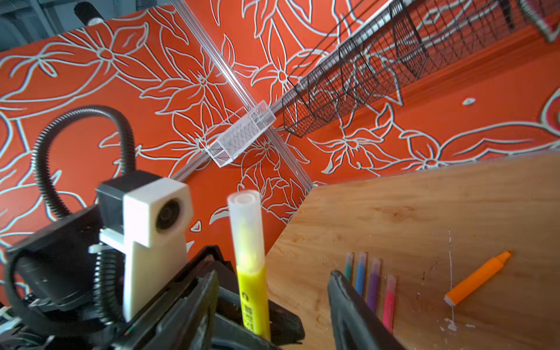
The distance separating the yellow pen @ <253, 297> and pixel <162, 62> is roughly 0.853 meters.
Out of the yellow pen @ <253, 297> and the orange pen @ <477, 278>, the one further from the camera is the orange pen.
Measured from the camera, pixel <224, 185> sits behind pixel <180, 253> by 0.611 meters.
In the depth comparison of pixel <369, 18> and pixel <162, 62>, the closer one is pixel <369, 18>.
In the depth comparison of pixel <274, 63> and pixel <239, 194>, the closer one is pixel <239, 194>.
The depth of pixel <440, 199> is 0.452 meters.
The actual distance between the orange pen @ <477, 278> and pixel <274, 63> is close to 0.706 meters.
